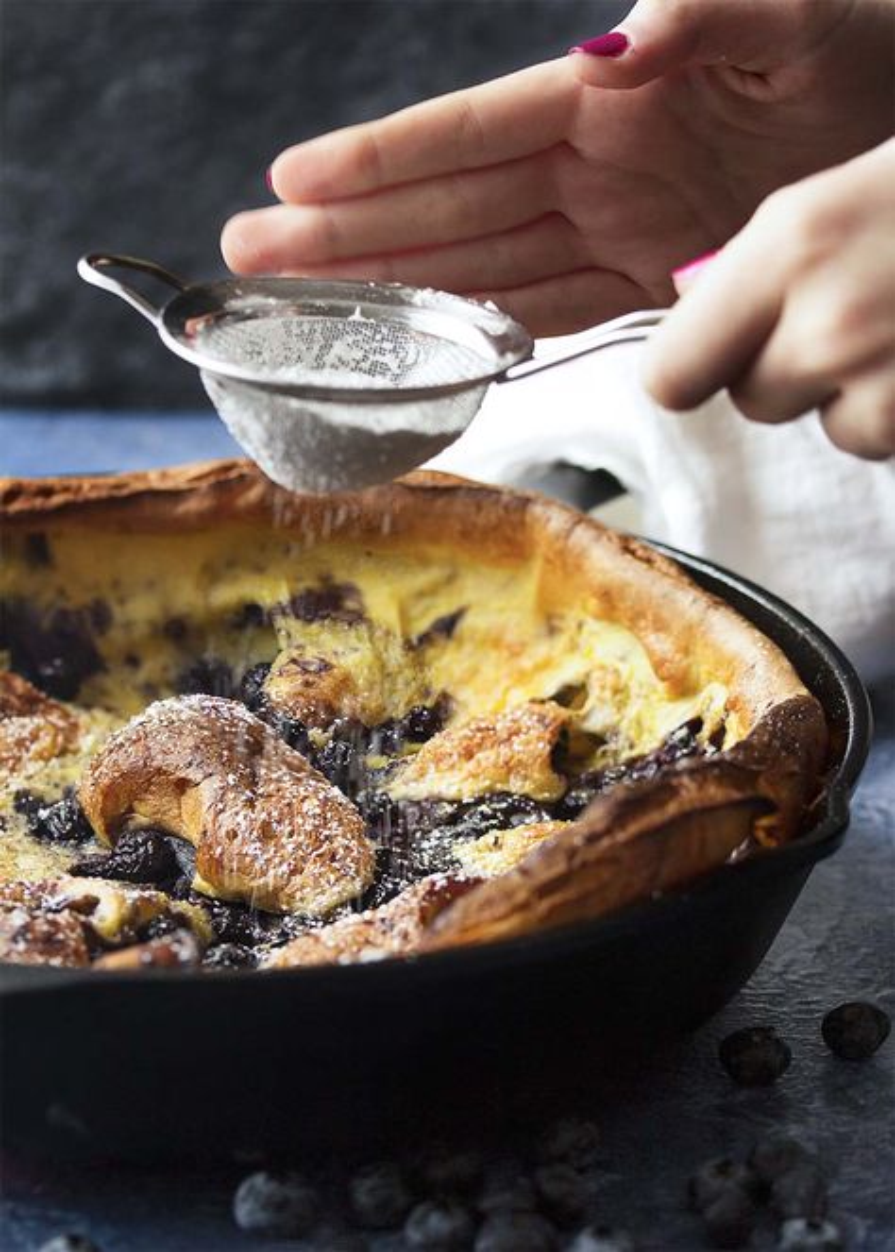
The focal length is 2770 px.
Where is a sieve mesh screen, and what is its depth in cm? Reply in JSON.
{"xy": [338, 352], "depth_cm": 65.1}
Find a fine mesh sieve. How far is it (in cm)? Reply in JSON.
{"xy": [344, 367], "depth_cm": 64.7}
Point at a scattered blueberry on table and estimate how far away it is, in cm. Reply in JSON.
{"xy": [274, 1203], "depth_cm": 53.0}
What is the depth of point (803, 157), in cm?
70.2
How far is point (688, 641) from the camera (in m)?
0.657
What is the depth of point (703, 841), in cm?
53.5
